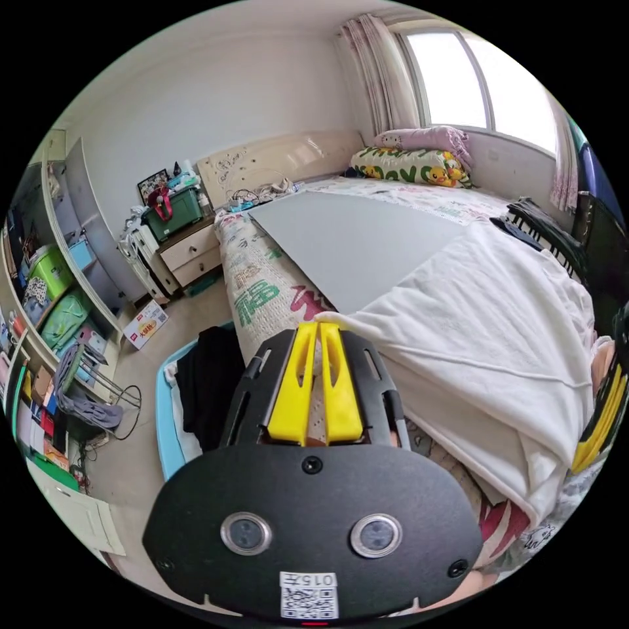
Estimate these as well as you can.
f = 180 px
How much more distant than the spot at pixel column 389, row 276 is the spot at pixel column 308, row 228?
29.0 centimeters.

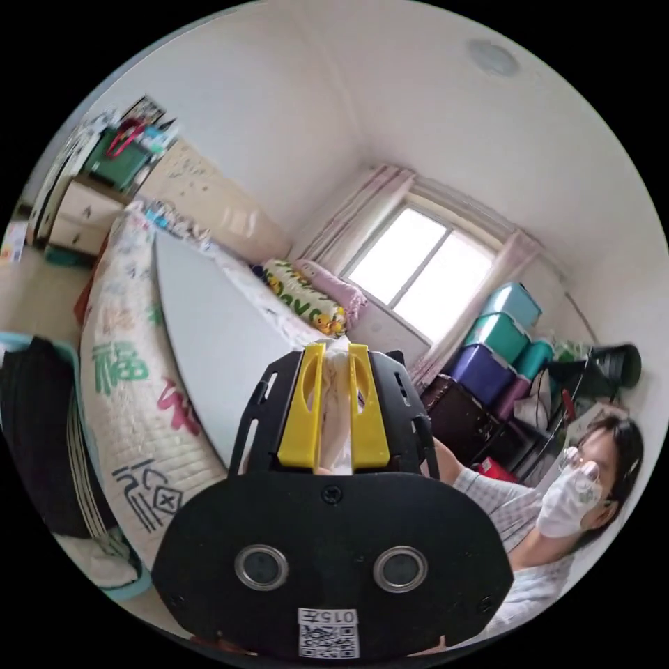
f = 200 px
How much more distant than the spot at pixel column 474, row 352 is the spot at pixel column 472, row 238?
83.8 centimeters.

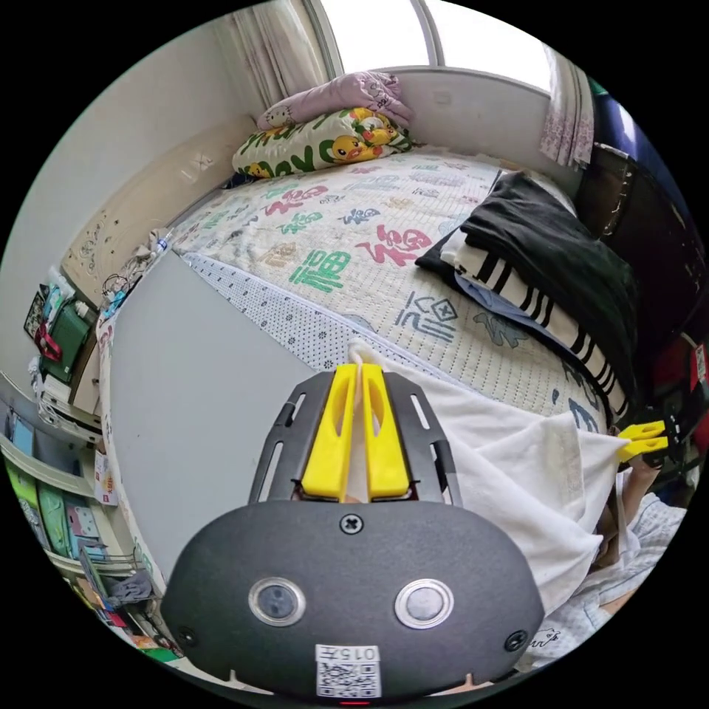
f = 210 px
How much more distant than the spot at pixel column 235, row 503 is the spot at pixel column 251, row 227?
38.5 centimeters.

